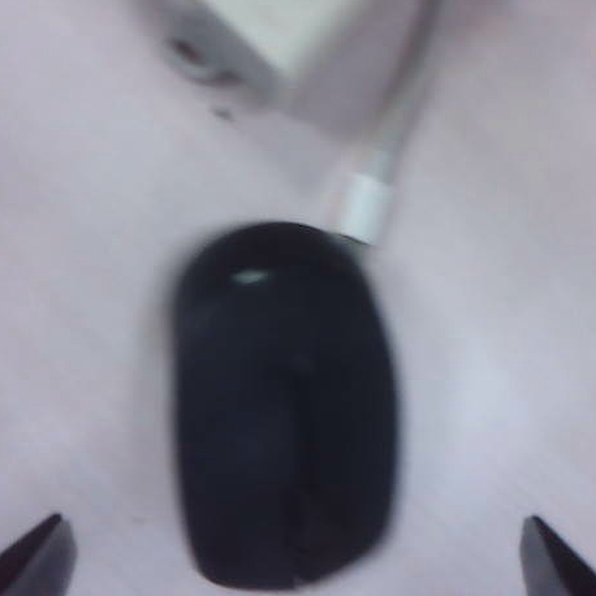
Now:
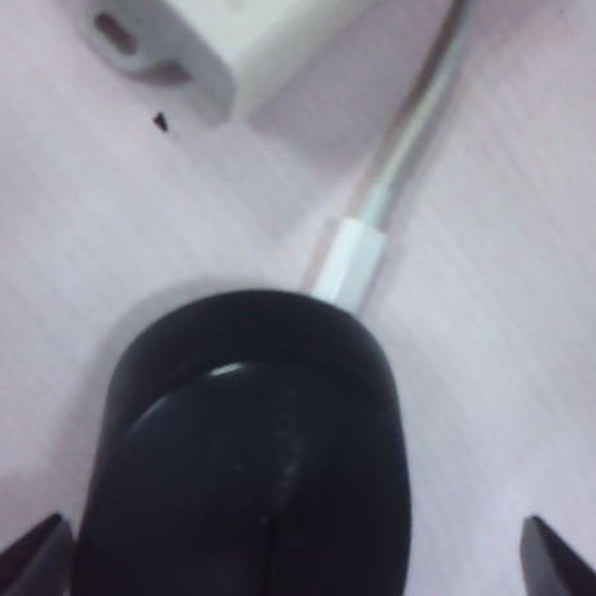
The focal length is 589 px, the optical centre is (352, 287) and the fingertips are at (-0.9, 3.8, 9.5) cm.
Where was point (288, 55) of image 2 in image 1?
[311, 59]
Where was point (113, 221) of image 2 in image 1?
[189, 184]
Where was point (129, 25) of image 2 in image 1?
[199, 47]
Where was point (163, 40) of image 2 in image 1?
[224, 56]
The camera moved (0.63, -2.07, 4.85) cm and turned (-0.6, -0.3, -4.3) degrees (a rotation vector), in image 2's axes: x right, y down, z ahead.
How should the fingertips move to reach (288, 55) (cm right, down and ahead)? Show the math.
Same point in image 1: (311, 59)
Lens distortion: small
Without the rotation = (311, 59) rotated by (0.6, 0.3, 4.3) degrees = (331, 50)
Disparity in x = 331 - 288 = 43 px
Pixels from centre = 331 - 352 = -21 px
Depth = (focal length × move right - pixels from centre × move ahead) / disparity = (589 × 0.63 - (-21) × 4.85) / 43 = (371.07 - (-101.85)) / 43 = 472.92 / 43 = 11.0 cm
Right of the camera = (x - centre x) × depth / focal length = (288 - 352) × 11.0 / 589 = -1.2 cm
Down from the camera = (y - centre y) × depth / focal length = (55 - 287) × 11.0 / 589 = -4.3 cm
Offset = (right, down, depth) - fingertips = (-1.2, -4.3, 11.0) - (-0.9, 3.8, 9.5) = (-0.3, -8.1, 1.5) cm
Between the fingers? no
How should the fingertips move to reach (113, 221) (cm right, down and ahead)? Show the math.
Same point in image 1: (189, 184)
Lens distortion: small
Without the rotation = (189, 184) rotated by (0.6, 0.3, 4.3) degrees = (200, 166)
Disparity in x = 200 - 113 = 87 px
Pixels from centre = 200 - 352 = -152 px
Depth = (focal length × move right - pixels from centre × move ahead) / disparity = (589 × 0.63 - (-152) × 4.85) / 87 = (371.07 - (-737.2)) / 87 = 1108.27 / 87 = 12.7 cm
Right of the camera = (x - centre x) × depth / focal length = (113 - 352) × 12.7 / 589 = -5.2 cm
Down from the camera = (y - centre y) × depth / focal length = (221 - 287) × 12.7 / 589 = -1.4 cm
Offset = (right, down, depth) - fingertips = (-5.2, -1.4, 12.7) - (-0.9, 3.8, 9.5) = (-4.3, -5.2, 3.2) cm
Between the fingers? no
